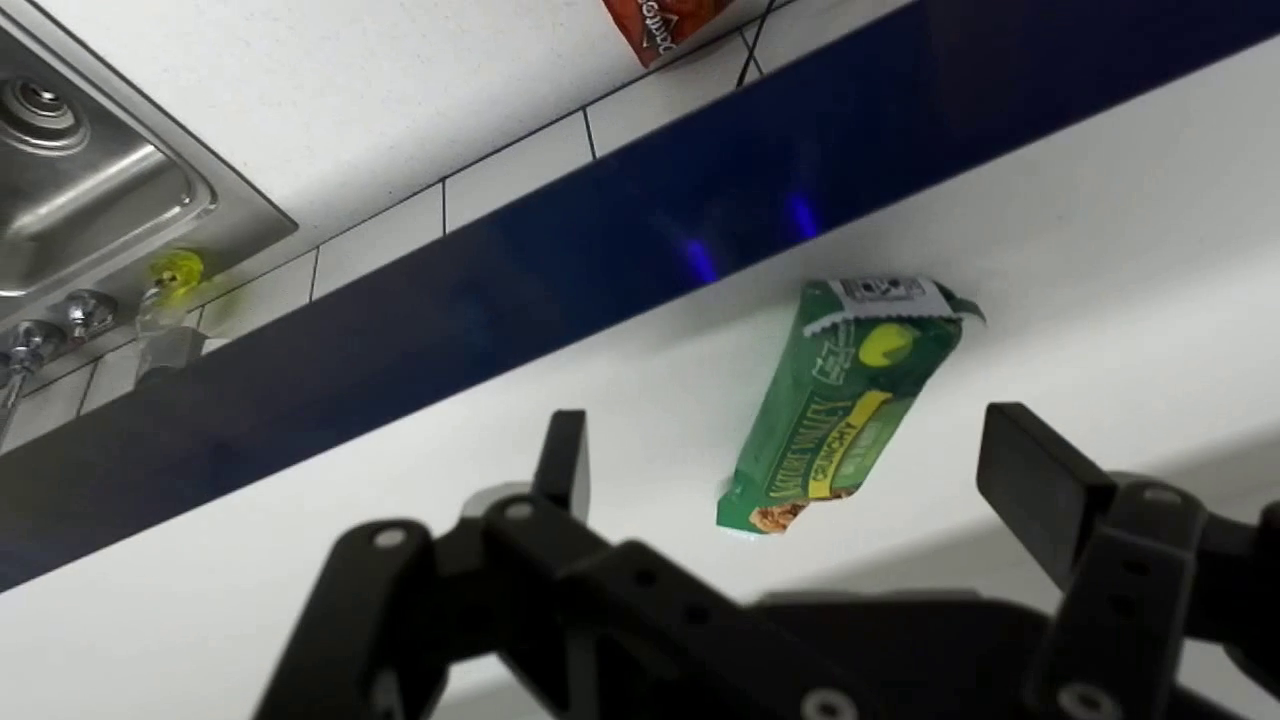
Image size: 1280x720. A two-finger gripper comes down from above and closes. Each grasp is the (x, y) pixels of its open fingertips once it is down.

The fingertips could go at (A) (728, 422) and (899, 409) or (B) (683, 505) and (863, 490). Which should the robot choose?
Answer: A

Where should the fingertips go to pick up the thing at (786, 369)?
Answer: [[705, 378], [927, 400]]

